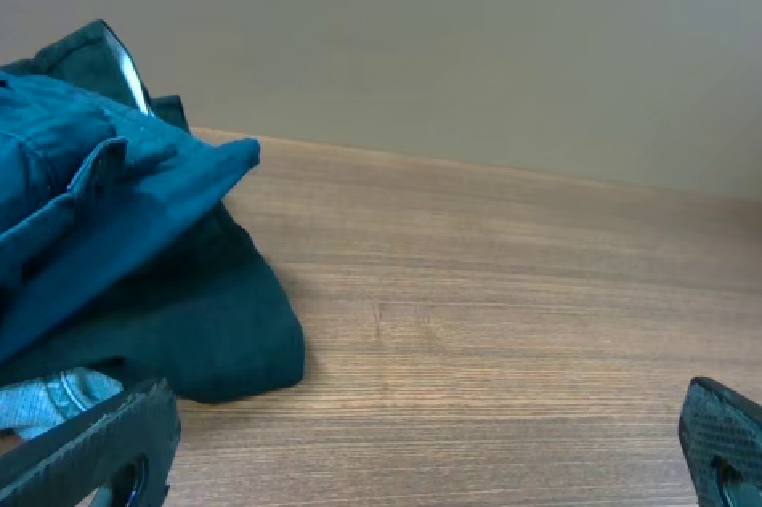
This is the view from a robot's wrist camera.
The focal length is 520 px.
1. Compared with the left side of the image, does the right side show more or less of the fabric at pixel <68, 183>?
less
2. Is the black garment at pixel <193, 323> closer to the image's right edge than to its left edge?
no
